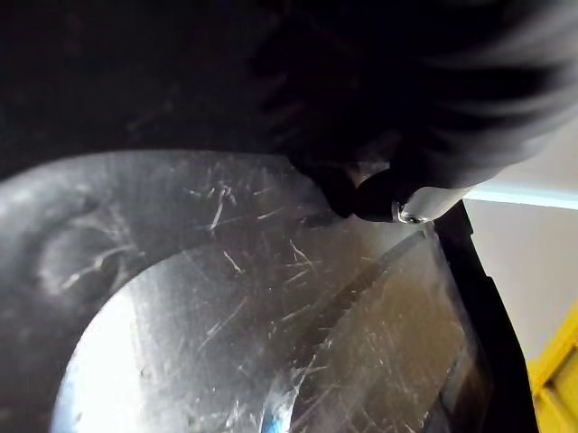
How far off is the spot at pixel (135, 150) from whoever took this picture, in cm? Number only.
8.8
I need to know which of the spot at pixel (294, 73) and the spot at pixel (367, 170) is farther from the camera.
spot at pixel (367, 170)
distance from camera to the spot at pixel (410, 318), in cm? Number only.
13.7
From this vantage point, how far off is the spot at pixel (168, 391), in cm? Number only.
7.8
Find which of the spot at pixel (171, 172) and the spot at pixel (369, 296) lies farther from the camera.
spot at pixel (369, 296)
